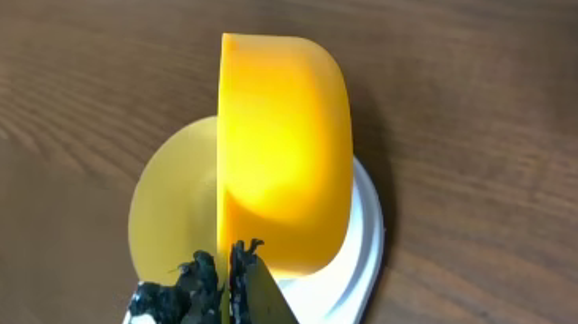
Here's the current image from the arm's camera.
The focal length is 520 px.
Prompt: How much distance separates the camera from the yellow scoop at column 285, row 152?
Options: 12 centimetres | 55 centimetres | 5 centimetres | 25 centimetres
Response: 12 centimetres

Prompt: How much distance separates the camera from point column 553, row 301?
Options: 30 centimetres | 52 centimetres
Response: 30 centimetres

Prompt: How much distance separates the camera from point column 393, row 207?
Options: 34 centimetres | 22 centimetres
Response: 34 centimetres

